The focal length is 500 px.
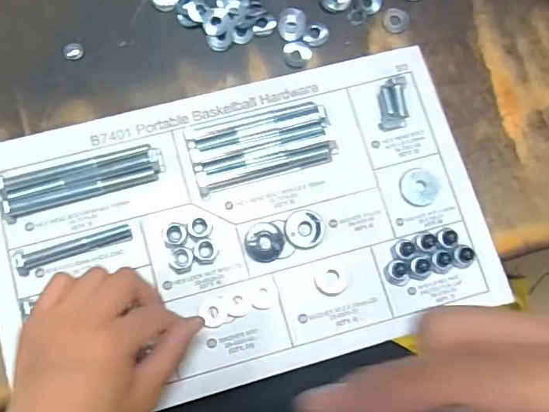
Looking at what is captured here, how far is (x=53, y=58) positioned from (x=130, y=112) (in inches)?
3.08

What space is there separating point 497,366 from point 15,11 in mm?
441

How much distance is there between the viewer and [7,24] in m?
0.410

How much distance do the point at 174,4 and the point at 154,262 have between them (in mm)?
216

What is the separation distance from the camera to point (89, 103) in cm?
40.5

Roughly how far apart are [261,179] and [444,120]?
0.526 feet

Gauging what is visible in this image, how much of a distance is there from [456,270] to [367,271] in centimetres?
7.0

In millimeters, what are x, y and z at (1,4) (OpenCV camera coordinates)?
(-227, -167, 413)

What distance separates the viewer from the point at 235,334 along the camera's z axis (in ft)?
1.216

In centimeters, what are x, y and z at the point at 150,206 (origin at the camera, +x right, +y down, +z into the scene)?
(-9.7, 0.0, 38.6)

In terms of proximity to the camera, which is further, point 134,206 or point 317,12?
point 317,12

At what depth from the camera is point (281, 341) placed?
1.227 feet

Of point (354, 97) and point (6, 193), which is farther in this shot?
point (354, 97)

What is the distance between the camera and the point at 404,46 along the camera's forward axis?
43.9 cm

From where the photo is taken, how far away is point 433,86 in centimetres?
43.0

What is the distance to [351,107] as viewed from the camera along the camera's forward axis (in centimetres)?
42.0

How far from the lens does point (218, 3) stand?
0.423 m

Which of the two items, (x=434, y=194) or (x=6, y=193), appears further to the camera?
(x=434, y=194)

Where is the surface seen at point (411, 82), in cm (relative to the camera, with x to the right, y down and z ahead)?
(11.2, -10.1, 42.6)

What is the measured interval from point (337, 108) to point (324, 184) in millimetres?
65

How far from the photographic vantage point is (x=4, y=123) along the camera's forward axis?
1.287 ft
